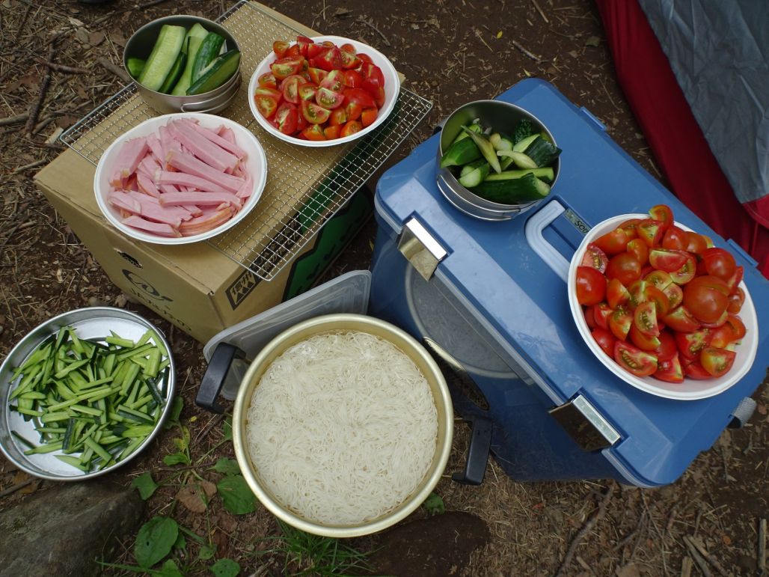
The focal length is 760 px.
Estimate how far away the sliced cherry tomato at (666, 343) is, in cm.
75.9
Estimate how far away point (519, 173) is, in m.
0.80
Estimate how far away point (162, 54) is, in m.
0.95
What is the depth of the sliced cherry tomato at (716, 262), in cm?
75.5
